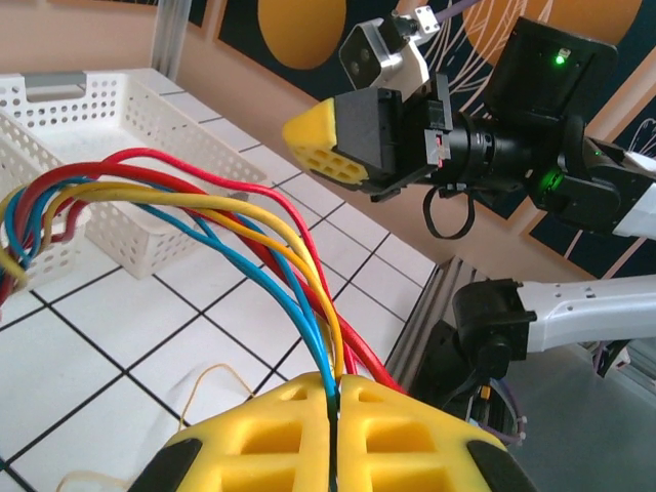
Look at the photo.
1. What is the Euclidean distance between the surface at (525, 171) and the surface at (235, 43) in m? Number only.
0.681
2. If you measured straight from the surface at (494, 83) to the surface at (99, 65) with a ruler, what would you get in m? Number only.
0.749
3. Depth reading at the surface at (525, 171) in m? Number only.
0.306
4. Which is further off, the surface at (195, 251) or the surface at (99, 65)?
surface at (99, 65)
